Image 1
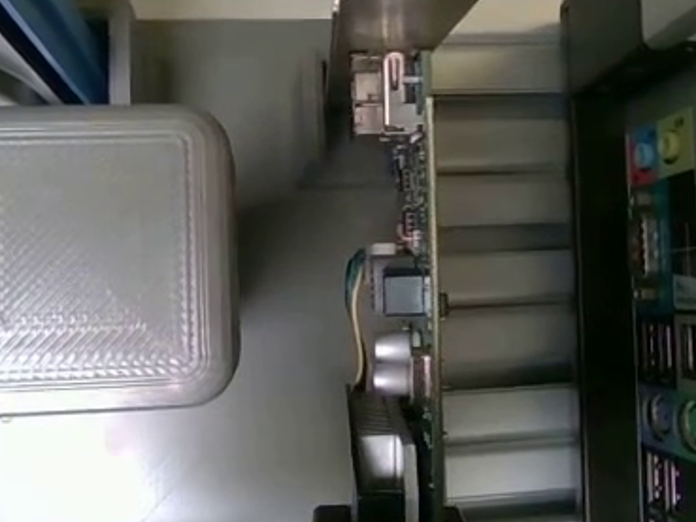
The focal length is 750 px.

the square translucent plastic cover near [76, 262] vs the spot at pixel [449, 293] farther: The spot at pixel [449, 293].
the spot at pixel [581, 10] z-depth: 20.5 cm.
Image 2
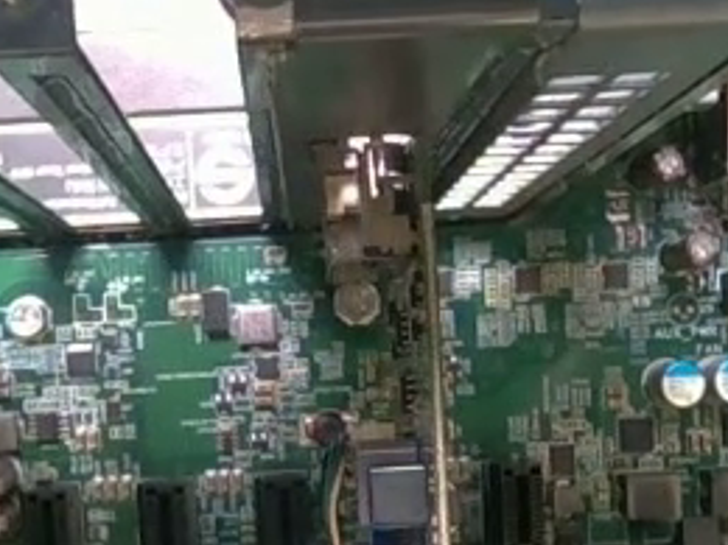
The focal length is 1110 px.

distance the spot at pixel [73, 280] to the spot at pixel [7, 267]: 1.2 cm.
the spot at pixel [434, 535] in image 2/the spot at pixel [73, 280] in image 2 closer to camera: The spot at pixel [434, 535] in image 2.
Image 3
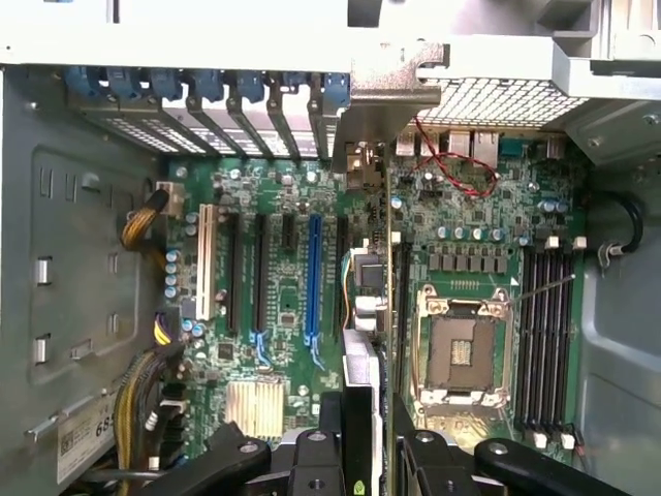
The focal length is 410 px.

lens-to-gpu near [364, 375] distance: 12.6 cm.
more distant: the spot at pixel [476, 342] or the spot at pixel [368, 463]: The spot at pixel [476, 342].
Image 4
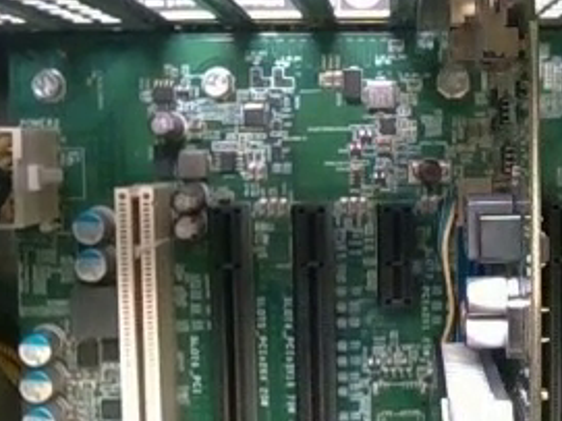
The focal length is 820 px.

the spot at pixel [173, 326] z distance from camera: 21.3 cm.
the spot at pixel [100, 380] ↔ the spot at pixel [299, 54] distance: 9.6 cm.
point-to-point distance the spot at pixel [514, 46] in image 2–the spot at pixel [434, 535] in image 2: 6.5 cm.
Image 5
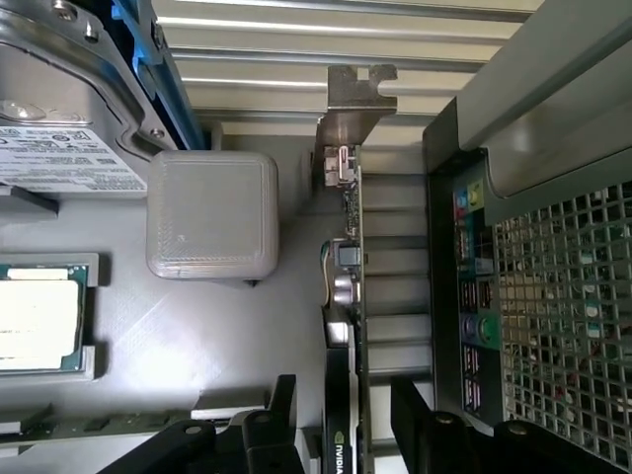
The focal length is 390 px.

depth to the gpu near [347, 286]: 14.9 cm.
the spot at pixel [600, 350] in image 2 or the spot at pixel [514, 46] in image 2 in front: The spot at pixel [514, 46] in image 2.
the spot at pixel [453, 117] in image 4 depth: 20.2 cm.
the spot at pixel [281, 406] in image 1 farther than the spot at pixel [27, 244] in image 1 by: 14.1 cm.
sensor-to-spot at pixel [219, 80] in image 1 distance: 20.6 cm.
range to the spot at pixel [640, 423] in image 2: 20.0 cm.
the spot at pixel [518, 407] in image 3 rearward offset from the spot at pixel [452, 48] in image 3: 14.9 cm.
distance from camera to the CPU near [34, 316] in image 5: 18.7 cm.
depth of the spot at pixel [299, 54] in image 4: 20.6 cm.
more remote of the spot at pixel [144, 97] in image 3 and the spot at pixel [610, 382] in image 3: The spot at pixel [610, 382] in image 3.
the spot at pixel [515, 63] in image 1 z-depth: 22.1 cm.
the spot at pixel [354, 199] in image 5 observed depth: 15.2 cm.
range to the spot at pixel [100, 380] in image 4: 21.7 cm.
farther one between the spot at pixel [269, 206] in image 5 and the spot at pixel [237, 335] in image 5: The spot at pixel [237, 335] in image 5.
